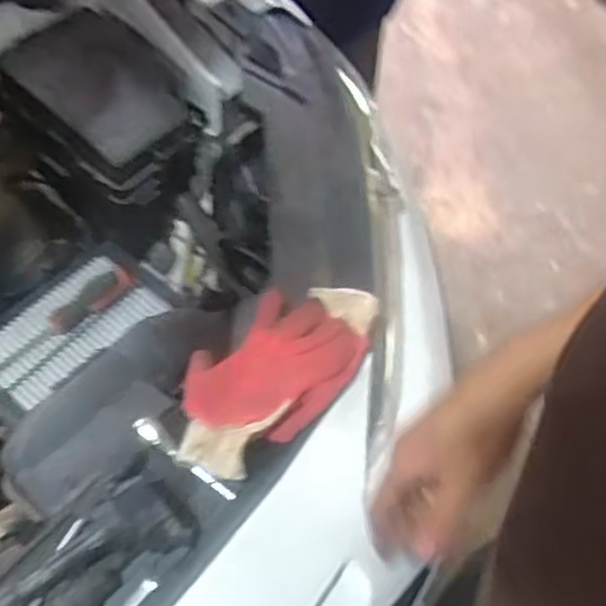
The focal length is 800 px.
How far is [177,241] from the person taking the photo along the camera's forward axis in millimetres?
1082

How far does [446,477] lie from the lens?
0.520 meters

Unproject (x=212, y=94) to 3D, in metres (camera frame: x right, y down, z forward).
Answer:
(-0.112, -0.255, 1.010)

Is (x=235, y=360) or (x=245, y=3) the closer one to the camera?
(x=235, y=360)

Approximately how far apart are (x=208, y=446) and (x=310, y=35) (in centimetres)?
52.5

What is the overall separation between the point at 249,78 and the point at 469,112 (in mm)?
1456

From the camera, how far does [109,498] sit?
24.48 inches

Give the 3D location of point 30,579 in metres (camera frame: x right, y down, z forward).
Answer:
(-0.208, 0.211, 0.590)

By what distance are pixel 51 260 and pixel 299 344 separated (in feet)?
1.329

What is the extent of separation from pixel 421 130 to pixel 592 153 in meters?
0.457

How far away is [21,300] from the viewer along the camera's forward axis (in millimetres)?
948

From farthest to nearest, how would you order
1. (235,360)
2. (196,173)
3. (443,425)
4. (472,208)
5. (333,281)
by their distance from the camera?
(472,208), (196,173), (333,281), (235,360), (443,425)

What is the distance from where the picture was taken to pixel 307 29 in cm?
95.0

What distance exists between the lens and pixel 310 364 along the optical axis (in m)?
0.690

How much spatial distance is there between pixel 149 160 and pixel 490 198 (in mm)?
1313

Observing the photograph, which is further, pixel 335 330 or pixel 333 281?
pixel 333 281

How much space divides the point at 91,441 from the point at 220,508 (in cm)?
13.5

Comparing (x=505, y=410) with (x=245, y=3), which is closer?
(x=505, y=410)

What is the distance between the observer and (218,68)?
1.010 m

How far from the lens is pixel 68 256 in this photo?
3.228 feet

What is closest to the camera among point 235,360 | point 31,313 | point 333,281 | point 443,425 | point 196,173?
point 443,425

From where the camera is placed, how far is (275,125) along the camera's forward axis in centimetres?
88.5

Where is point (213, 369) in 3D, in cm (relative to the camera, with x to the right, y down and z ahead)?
(-7.9, 5.9, 70.3)
